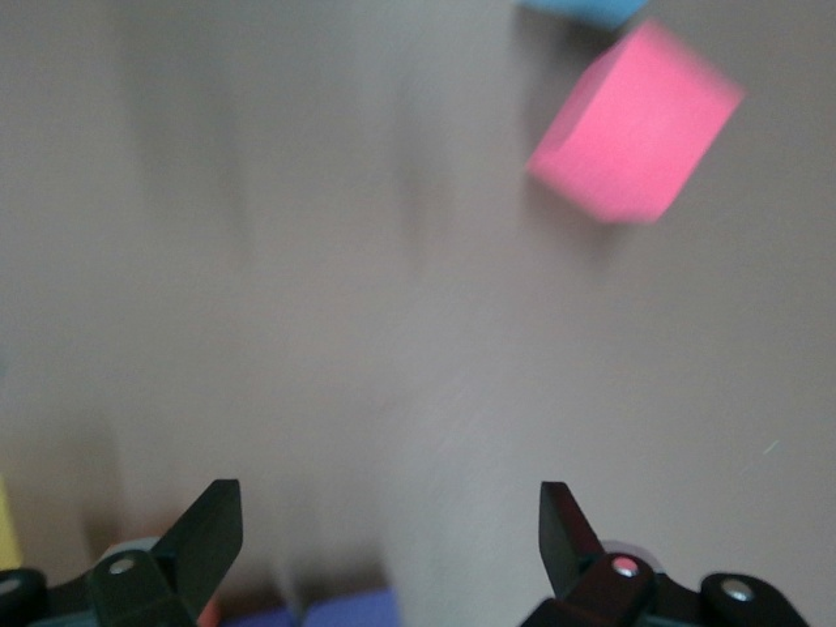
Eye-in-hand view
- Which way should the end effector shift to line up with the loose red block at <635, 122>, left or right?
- Right, judging by the image.
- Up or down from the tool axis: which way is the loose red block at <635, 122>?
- It's up.
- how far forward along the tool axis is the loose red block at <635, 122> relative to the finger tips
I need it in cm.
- 8.0 cm in the pointing direction.
